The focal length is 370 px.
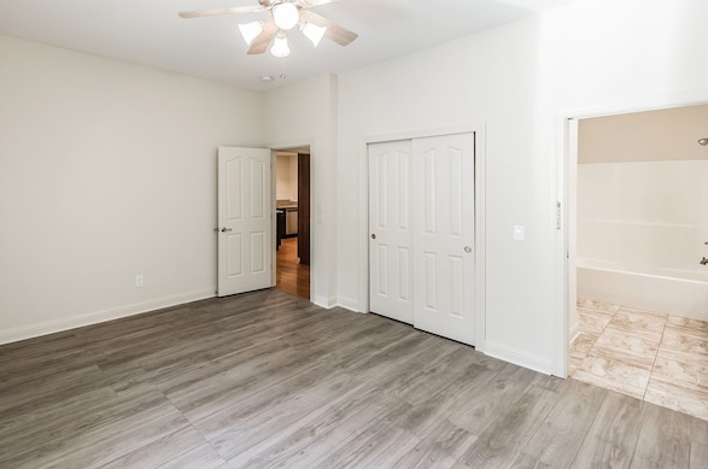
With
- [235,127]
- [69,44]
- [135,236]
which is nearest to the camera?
[69,44]

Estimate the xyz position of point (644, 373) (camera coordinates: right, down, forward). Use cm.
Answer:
(229, 109, 303)

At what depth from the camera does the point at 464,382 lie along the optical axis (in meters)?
2.88

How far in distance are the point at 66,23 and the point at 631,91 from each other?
4.47 meters

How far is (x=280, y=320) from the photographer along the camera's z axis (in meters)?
4.23

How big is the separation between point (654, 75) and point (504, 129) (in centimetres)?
100

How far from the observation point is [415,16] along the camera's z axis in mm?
2989

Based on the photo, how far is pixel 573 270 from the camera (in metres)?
3.44

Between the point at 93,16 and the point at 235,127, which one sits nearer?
the point at 93,16

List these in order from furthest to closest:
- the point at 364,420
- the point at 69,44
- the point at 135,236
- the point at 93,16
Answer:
the point at 135,236 > the point at 69,44 > the point at 93,16 > the point at 364,420

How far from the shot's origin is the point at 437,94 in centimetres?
362

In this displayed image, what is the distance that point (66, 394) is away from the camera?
2.65 m

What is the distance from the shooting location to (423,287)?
387cm

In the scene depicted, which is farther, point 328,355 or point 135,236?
point 135,236

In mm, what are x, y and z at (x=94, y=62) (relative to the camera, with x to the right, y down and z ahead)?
(-2759, -1836, 3888)

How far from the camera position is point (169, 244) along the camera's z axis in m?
4.63

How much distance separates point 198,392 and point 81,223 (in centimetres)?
249

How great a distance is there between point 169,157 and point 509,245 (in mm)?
3976

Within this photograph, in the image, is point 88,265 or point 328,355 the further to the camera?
point 88,265

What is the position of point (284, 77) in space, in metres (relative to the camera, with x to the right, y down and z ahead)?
(-0.88, -1.97, 4.64)

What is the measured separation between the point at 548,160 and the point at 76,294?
473 centimetres

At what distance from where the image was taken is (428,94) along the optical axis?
3.68 meters

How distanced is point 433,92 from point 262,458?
3.31 m
